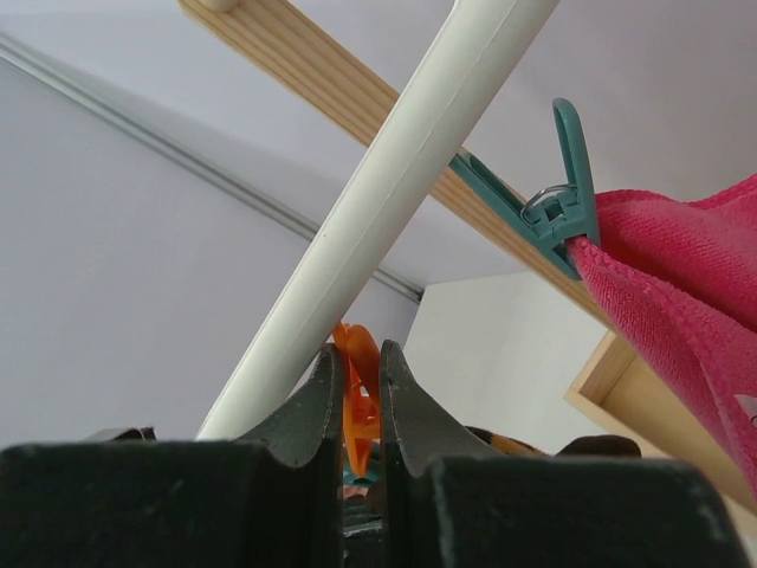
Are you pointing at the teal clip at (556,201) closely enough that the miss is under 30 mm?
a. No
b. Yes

a

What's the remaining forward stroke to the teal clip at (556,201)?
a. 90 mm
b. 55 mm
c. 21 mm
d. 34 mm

c

